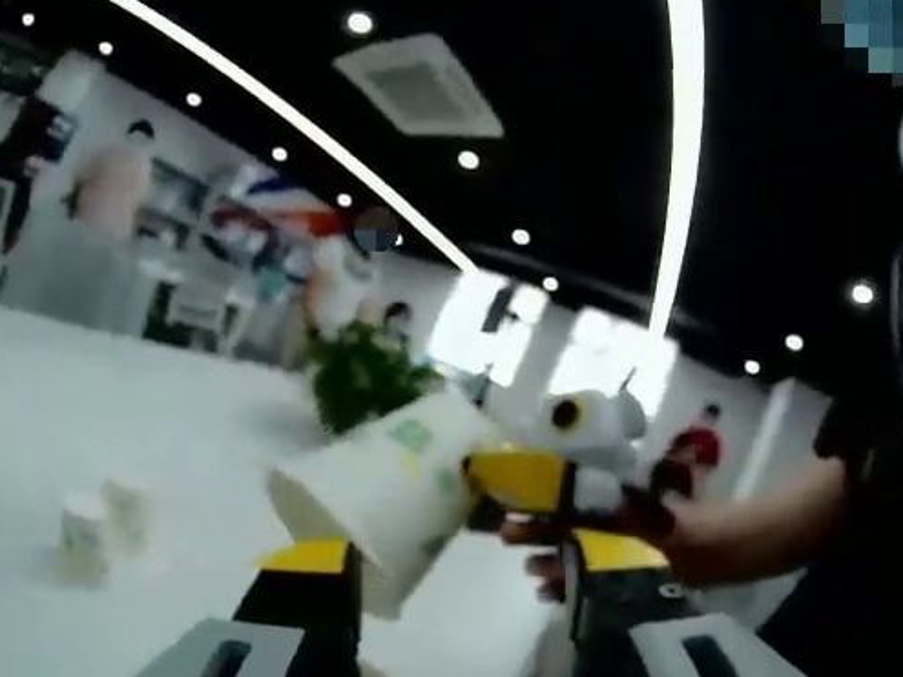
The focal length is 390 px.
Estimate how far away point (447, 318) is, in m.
6.218
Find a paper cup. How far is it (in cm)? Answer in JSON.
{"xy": [387, 489], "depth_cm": 12.0}
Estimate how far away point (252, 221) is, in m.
4.544
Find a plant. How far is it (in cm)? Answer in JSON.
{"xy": [367, 378], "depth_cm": 80.3}
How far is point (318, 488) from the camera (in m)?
0.110
